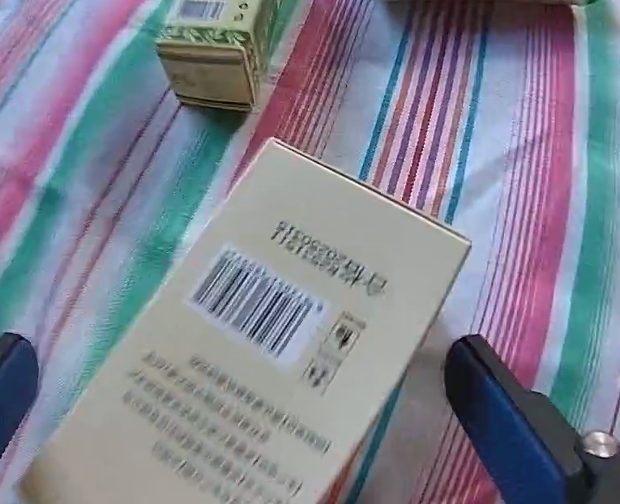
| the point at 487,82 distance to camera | 16 cm |
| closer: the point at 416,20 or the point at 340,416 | the point at 340,416 |
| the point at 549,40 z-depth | 17 cm |
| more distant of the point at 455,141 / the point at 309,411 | the point at 455,141 |
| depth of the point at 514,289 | 14 cm |
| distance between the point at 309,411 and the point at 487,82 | 13 cm |
